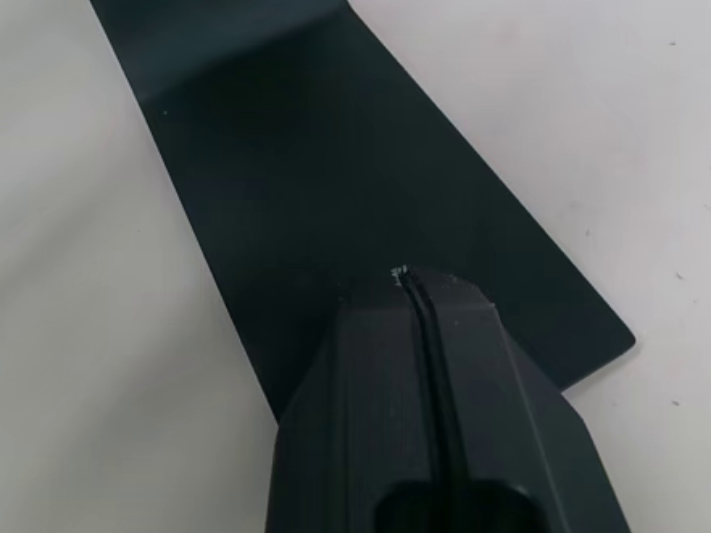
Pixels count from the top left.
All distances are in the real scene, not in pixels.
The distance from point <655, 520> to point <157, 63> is 11.5 cm.
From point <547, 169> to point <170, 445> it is 7.9 cm.
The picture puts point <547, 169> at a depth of 11.4 cm.
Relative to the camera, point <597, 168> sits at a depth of 11.4 cm.
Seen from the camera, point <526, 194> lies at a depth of 11.2 cm.
